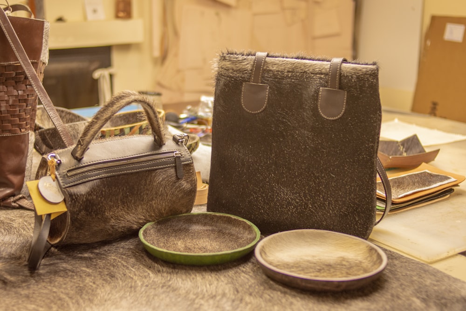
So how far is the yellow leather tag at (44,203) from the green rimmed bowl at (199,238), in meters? 0.295 meters
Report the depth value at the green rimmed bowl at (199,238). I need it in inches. 55.6 inches
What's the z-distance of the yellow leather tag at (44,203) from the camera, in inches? 51.2 inches
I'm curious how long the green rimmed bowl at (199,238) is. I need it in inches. 8.7 inches
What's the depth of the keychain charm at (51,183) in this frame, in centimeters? 132.7 centimeters
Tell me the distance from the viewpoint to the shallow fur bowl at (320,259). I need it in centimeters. 132.0 centimeters
